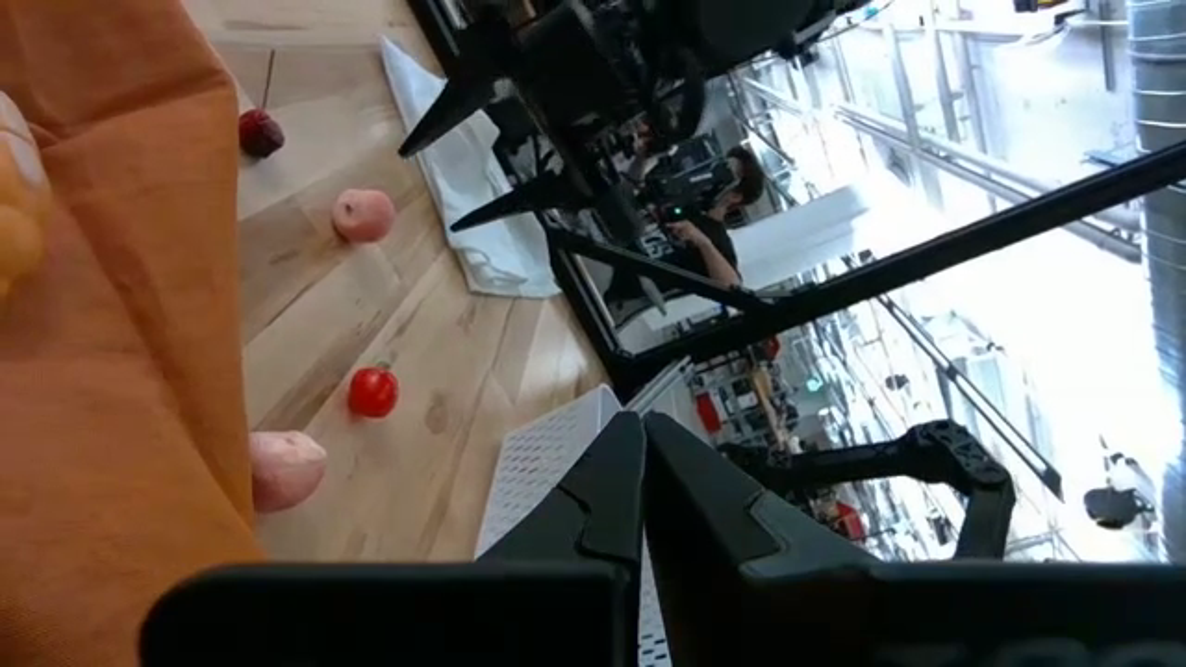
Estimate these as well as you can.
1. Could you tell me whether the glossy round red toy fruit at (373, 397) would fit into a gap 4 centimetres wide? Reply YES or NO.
YES
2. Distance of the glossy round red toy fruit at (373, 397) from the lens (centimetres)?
30.1 centimetres
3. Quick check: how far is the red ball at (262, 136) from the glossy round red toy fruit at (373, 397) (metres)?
0.143 metres
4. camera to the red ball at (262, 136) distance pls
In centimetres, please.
29.9 centimetres
